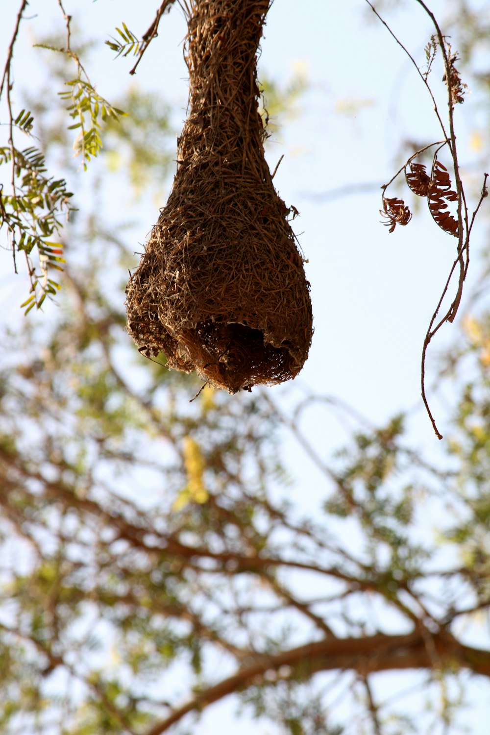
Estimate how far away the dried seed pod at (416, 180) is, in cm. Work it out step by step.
Edges: (418, 163), (418, 195)
True span: about 2.7 cm
Span in pixels = 195 - 163 = 32 px
Focal length: about 4020 px
Distance from the camera = focal length * true span / span in pixels = 4020 * 2.7 / 32 = 339.2 cm
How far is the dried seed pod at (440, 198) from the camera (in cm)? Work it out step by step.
Edges: (441, 164), (443, 230)
True span: about 5.6 cm
Span in pixels = sqrt((443 - 441)^2 + (230 - 164)^2) = 66 px
Distance from the camera = focal length * true span / span in pixels = 4020 * 5.6 / 66 = 341.1 cm
